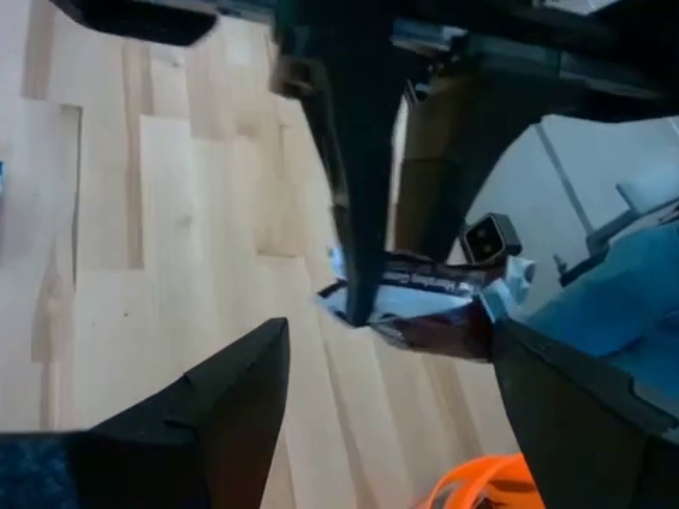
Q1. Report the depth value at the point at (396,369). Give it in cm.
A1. 38.6 cm from the camera.

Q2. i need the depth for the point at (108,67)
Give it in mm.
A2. Its depth is about 420 mm.

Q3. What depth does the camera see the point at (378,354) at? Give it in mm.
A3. Estimated at 386 mm.

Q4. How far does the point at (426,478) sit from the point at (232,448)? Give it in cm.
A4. Best guess: 32.4 cm.

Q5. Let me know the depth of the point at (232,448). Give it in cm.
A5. That's 6.9 cm.

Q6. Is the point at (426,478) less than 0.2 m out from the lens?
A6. no

